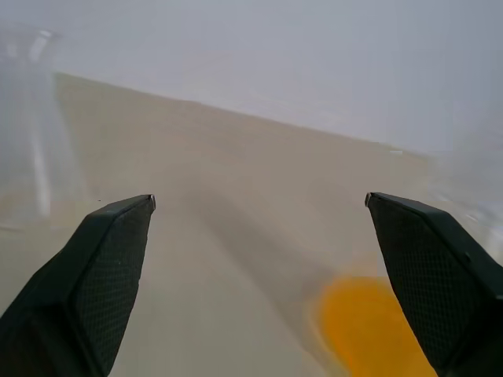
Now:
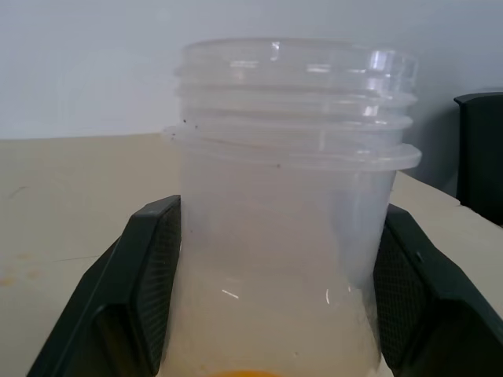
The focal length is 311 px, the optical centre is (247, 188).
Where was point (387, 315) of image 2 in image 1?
on the gripper
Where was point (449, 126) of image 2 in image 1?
out of view
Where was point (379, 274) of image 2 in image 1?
on the gripper
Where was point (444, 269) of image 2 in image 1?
on the gripper
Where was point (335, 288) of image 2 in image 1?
out of view
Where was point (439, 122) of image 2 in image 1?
out of view
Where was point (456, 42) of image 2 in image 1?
out of view
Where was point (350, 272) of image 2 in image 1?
out of view
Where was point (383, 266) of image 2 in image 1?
on the gripper
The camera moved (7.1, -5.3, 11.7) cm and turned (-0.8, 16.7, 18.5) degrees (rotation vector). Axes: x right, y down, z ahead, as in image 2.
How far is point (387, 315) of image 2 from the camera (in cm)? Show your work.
Same point in image 1: it moves with the camera, so can't triangulate
Depth ≈ 7.0 cm
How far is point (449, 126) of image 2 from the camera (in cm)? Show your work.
Same point in image 1: out of view, so can't triangulate
Depth ≈ 85.7 cm
